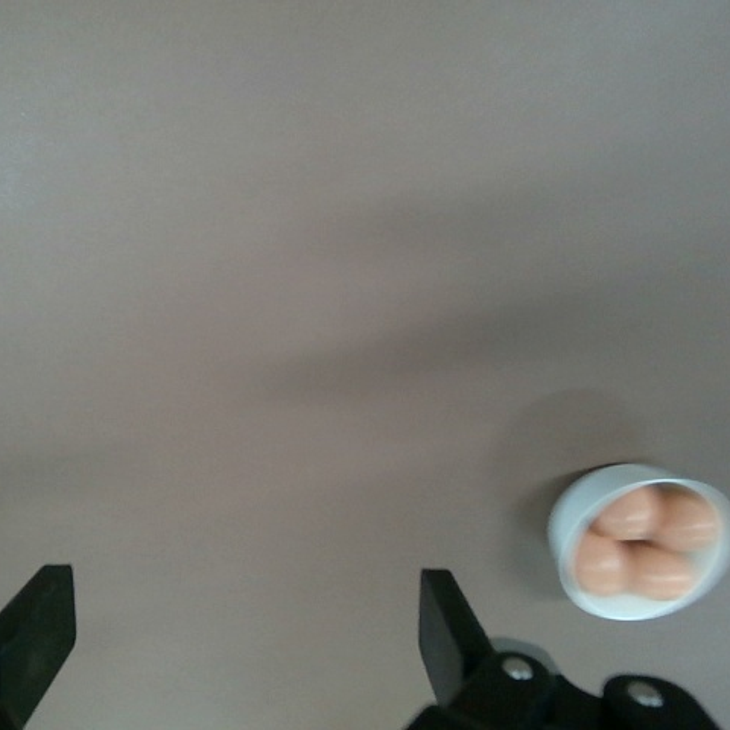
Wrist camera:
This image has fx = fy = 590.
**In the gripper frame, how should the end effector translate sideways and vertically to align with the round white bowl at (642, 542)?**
right by 27.0 centimeters; down by 9.8 centimeters

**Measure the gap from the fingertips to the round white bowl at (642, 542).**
38.2 centimeters

